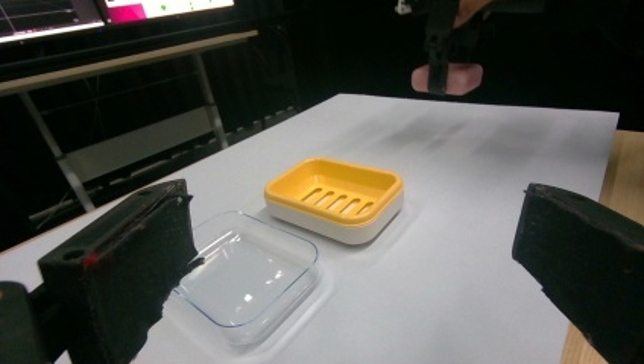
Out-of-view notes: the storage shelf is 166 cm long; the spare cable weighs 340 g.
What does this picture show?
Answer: It shows a robot workspace with a yellow and white slotted dish and a clear container on a white table, while a gripper in the background holds a pinkish block.
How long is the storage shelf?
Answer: The storage shelf is 166 cm long.
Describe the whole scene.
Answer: A yellow and white slotted dish sits on a white tabletop beside a clear, shallow container. Dark gripper fingers show at the left and right edges, and another gripper at the top holds a pinkish block. The background is dark, with a table or bench and part of a lit screen on the left.
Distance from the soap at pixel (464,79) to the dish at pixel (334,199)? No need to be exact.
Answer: about 22 centimetres
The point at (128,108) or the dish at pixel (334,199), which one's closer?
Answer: the dish at pixel (334,199)
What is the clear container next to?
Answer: The clear container is next to the yellow and white slotted dish.
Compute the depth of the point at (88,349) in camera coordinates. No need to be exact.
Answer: about 6 centimetres
